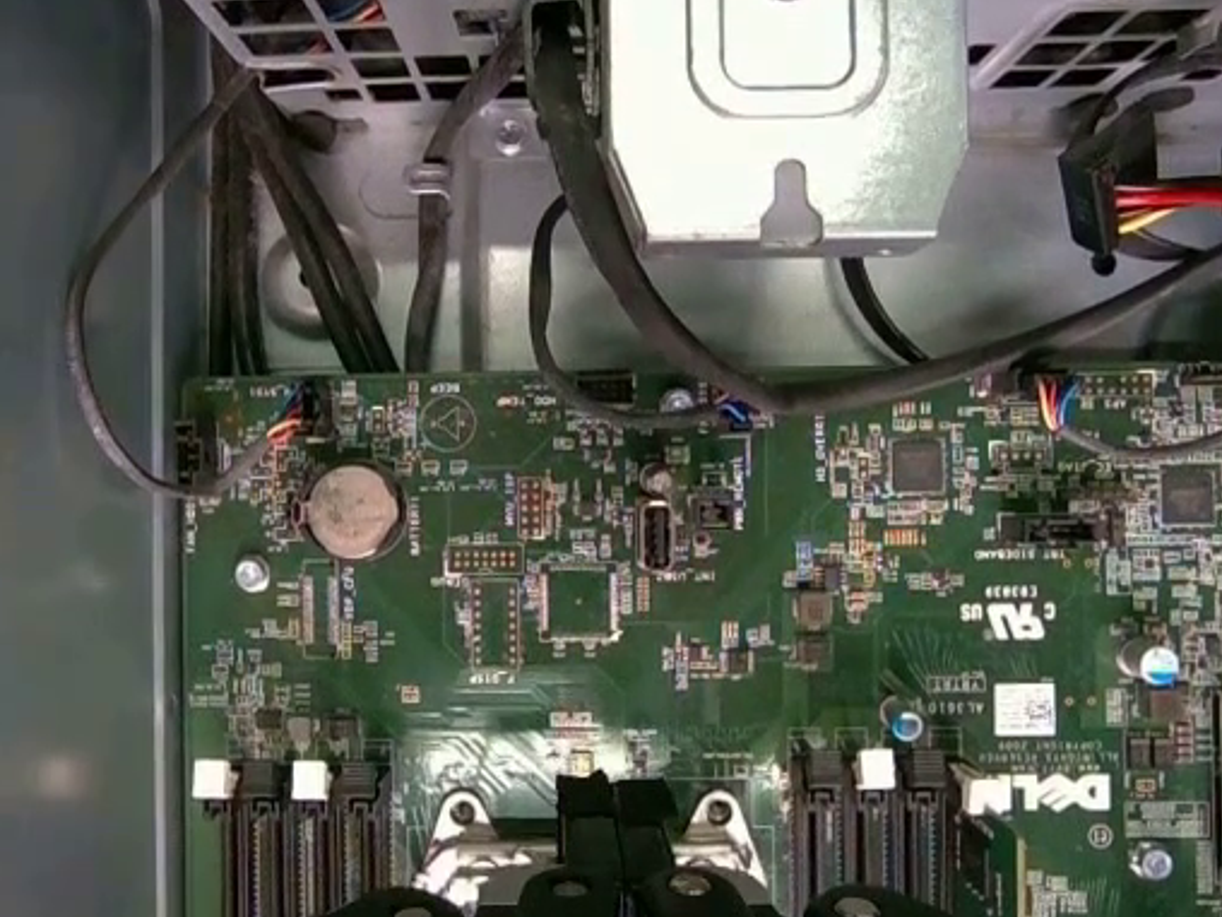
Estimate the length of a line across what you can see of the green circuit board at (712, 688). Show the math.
Physical span ≈ 22.6 cm
Opposite edges: (183, 680), (1215, 696)
Span in pixels = sqrt((1215 - 183)^2 + (696 - 680)^2) = 1032 px
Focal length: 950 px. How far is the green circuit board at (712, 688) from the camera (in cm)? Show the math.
Depth = focal length * physical span / span in pixels = 950 * 22.6 / 1032 = 20.8 cm
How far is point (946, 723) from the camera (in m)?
0.206
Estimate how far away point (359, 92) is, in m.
0.211
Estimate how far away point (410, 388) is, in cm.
21.1
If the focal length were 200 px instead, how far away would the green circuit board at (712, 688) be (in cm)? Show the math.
Depth = focal length * physical span / span in pixels = 200 * 22.6 / 1032 = 4.4 cm
